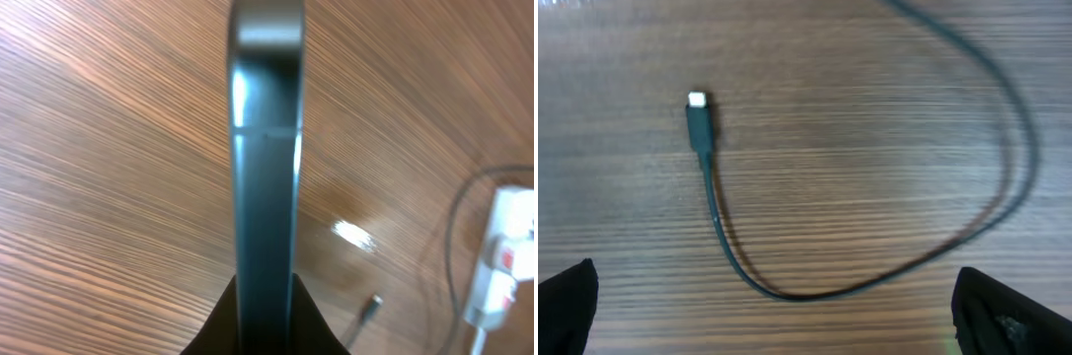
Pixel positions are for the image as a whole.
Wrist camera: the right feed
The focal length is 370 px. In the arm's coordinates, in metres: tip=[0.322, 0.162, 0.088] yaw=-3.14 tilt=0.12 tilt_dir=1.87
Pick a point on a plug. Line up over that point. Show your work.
Plug: at (699, 116)
Where the gripper would land: (769, 116)
Gap right in the image: about -0.032 m
Gap up in the image: about 0.002 m
Image right, in the arm's axes = (cos(yaw), sin(yaw)) = (cos(-3.14), sin(-3.14)) = (-1.000, -0.002)
Image up, in the arm's axes = (-sin(yaw), cos(yaw)) = (0.002, -1.000)
Move = gap right * image right + gap up * image up = -0.032 * (-1.000, -0.002) + 0.002 * (0.002, -1.000) = (0.032, -0.002) m
Target = tip + move = (0.322, 0.162) + (0.032, -0.002) = (0.354, 0.160) m
Length of the move = sqrt(0.032^2 + (-0.002)^2) = 0.032 m
Lined up before moving (within 0.02 m)? 0.032 >= 0.02, so no
